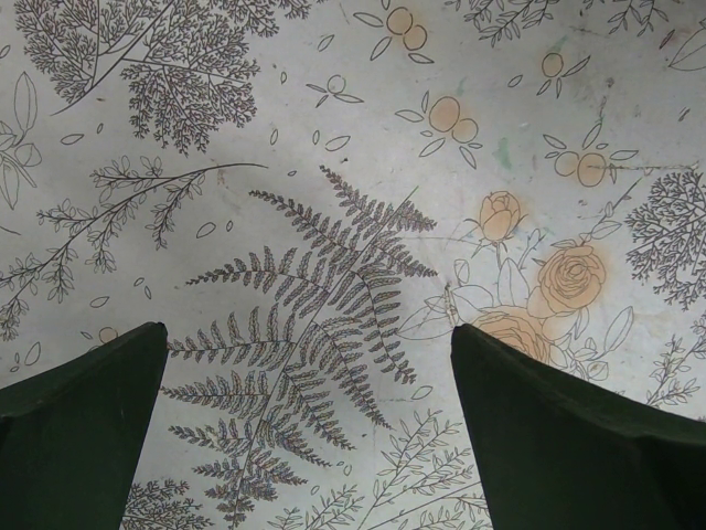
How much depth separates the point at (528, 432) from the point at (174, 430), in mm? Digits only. 92
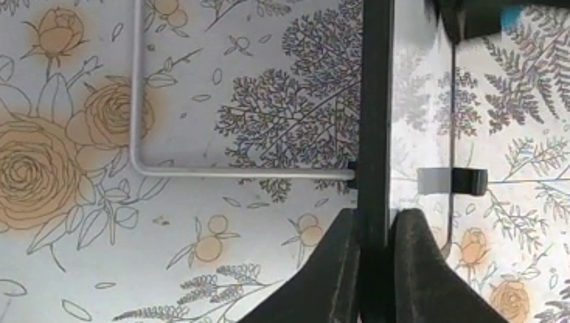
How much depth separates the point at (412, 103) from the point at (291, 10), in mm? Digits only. 164
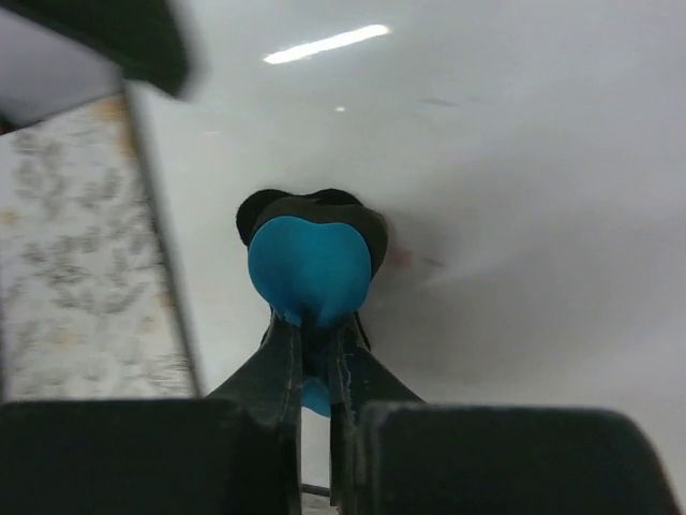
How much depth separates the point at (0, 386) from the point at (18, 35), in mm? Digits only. 66
